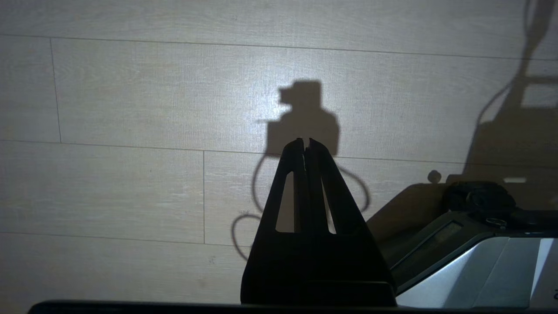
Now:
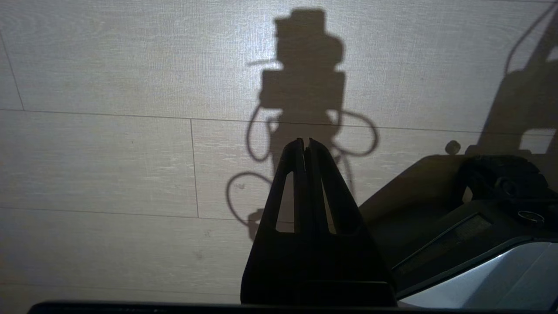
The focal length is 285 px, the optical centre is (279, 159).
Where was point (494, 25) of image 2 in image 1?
[454, 75]
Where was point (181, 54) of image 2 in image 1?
[199, 97]
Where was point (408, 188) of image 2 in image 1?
[398, 214]
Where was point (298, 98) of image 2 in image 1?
[297, 133]
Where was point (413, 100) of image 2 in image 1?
[395, 135]
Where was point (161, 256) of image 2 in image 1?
[166, 283]
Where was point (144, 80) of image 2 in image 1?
[166, 117]
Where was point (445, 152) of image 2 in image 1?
[428, 181]
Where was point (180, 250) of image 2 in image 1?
[184, 278]
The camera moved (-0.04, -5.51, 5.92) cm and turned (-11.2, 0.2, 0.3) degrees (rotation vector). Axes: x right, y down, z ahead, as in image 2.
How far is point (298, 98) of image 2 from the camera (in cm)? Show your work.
Same point in image 1: (297, 133)
Lens distortion: small
Corrected for the turn = (297, 133) rotated by (11.2, -0.2, -0.3) degrees = (296, 75)
Parallax in y = 75 - 98 = -23 px
Pixels from centre = 75 - 159 = -84 px
Depth = (focal length · move down - pixels from centre · move ahead) / parallax = (285 · (-5.51) - (-84) · 5.92) / (-23) = (-1570.35 - (-497.28)) / (-23) = -1073.07 / (-23) = 46.7 cm
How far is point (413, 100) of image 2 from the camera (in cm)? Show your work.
Same point in image 1: (395, 135)
Lens distortion: small
Corrected for the turn = (395, 135) rotated by (11.2, -0.2, -0.3) degrees = (398, 77)
Parallax in y = 77 - 100 = -23 px
Pixels from centre = 77 - 159 = -82 px
Depth = (focal length · move down - pixels from centre · move ahead) / parallax = (285 · (-5.51) - (-82) · 5.92) / (-23) = (-1570.35 - (-485.44)) / (-23) = -1084.91 / (-23) = 47.2 cm
